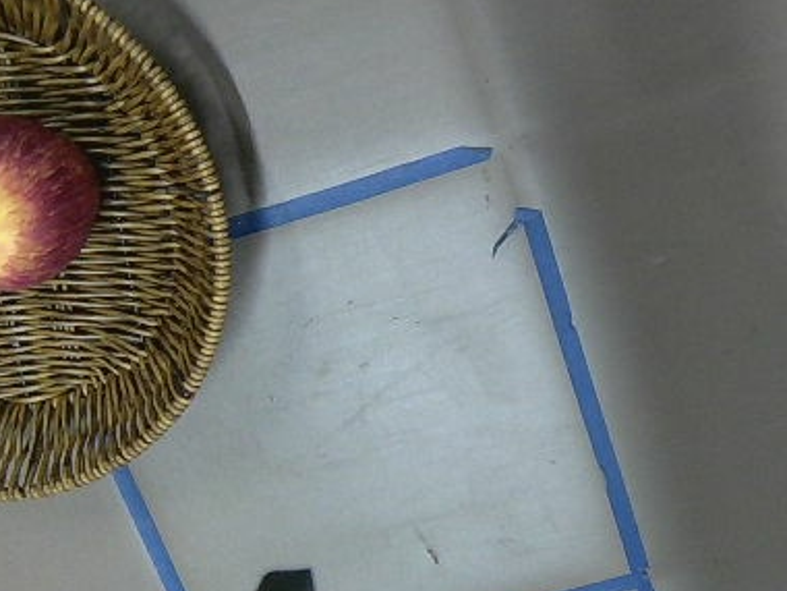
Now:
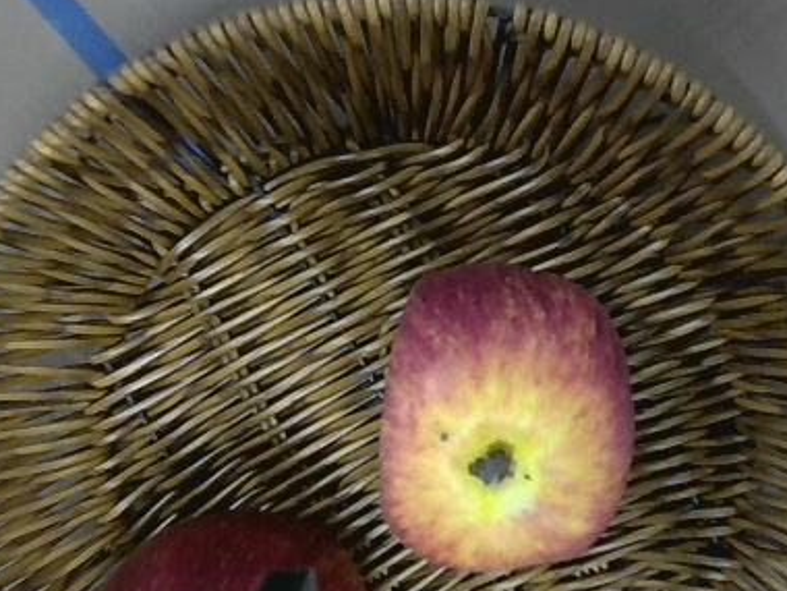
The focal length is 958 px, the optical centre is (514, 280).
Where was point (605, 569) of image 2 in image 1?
[72, 331]
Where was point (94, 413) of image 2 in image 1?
out of view
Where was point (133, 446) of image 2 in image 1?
out of view
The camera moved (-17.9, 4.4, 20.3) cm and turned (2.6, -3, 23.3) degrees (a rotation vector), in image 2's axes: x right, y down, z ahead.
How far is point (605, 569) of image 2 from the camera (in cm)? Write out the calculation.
Same point in image 1: (72, 331)
Lens distortion: small
Corrected for the turn = (72, 331) rotated by (-2.6, 3, -23.3) degrees = (191, 531)
Shift in x = 191 - 605 = -414 px
Pixels from centre = 191 - 514 = -323 px
Depth = (focal length · move right - pixels from centre · move ahead) / shift = (958 · (-17.9) - (-323) · 20.3) / (-414) = (-17148.2 - (-6556.9)) / (-414) = -10591.3 / (-414) = 25.6 cm
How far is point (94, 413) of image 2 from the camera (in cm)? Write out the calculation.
Same point in image 1: out of view, so can't triangulate
Estimated depth ≈ 23.7 cm
